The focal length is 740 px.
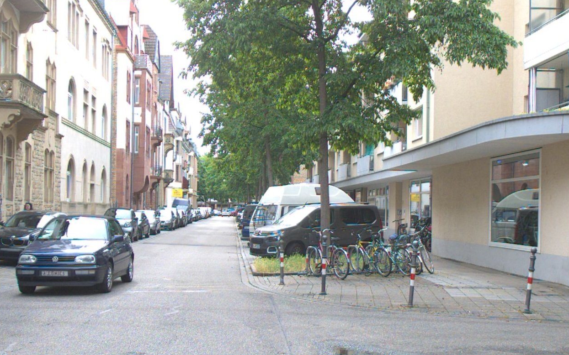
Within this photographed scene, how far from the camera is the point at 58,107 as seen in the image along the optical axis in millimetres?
33034

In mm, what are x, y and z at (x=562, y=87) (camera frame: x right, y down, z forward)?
(9824, -3016, 26428)

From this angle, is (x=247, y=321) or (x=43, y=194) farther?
(x=43, y=194)

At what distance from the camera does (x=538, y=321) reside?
1083cm

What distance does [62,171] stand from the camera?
33891 mm

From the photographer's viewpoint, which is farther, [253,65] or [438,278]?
[253,65]

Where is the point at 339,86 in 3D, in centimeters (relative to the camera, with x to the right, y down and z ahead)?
(158, -247, 2134)

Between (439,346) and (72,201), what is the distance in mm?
30167

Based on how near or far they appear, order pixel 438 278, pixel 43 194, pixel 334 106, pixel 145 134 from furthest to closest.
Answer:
pixel 145 134 → pixel 43 194 → pixel 334 106 → pixel 438 278

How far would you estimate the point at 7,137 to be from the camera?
25.3 meters

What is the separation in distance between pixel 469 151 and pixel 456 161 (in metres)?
3.74

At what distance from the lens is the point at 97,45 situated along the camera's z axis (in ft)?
139

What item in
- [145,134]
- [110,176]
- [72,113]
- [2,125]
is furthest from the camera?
[145,134]

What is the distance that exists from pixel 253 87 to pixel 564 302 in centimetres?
1305

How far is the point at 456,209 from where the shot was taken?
23.5 m

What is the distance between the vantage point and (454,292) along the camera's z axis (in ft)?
46.0

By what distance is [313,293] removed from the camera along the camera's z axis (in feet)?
44.9

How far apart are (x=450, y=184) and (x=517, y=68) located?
29.5 ft

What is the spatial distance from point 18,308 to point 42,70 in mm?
20985

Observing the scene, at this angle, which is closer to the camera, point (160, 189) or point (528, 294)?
point (528, 294)

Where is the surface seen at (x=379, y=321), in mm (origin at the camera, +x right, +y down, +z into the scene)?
(1303, 1891, 10122)

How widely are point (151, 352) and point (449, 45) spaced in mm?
13429

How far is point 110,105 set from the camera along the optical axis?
4733cm
